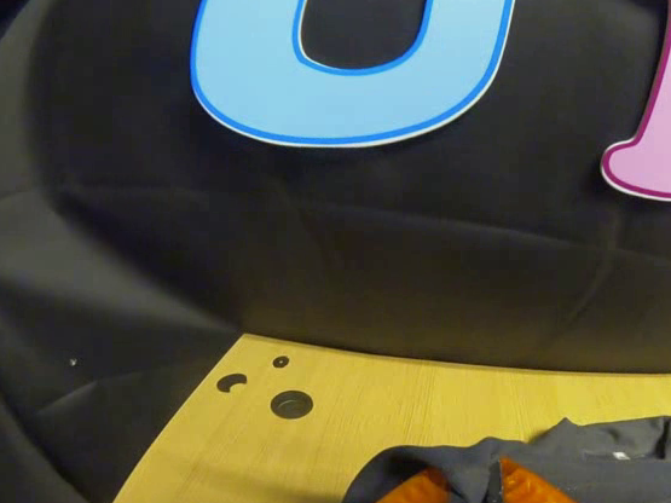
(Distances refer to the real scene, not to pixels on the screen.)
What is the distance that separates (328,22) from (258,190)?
0.631 ft

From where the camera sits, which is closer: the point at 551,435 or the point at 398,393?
the point at 551,435

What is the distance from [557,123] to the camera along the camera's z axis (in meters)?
0.278

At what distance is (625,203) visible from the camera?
0.292 m

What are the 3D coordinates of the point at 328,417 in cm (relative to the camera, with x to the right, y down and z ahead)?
(-2.1, 22.1, 42.8)

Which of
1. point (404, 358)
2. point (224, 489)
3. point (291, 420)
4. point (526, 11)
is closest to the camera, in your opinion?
point (526, 11)

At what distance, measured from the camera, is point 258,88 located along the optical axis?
1.052ft

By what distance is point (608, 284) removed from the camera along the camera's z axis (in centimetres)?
34.5

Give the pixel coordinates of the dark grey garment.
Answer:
(661, 479)

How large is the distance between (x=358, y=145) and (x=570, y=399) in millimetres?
437

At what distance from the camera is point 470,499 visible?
0.089 m

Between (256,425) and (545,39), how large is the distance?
53.7 cm

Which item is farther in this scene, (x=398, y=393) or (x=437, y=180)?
(x=398, y=393)

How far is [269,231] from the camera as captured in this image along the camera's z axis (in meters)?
0.421

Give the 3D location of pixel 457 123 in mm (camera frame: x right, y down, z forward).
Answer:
(96, -126, 305)

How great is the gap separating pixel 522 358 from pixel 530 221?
239 millimetres

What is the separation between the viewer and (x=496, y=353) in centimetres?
45.7

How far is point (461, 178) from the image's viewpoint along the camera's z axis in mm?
331

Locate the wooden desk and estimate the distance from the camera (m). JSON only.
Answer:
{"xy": [250, 485], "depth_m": 0.333}
